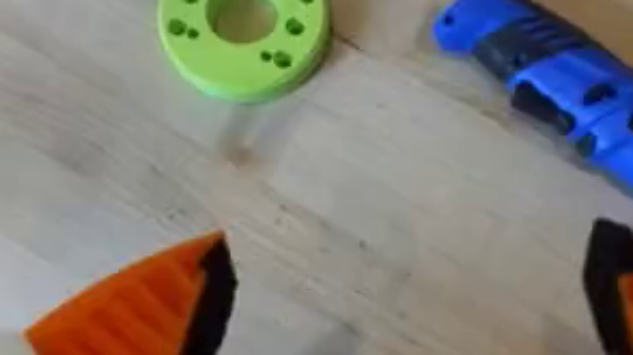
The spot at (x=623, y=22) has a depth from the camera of 17.6 inches.
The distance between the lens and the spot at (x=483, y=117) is 17.0 inches.
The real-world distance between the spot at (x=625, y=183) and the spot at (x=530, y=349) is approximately 3.9 inches.
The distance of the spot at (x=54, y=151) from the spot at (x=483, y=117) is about 9.1 inches.
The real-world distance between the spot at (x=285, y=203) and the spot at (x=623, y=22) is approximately 8.6 inches.
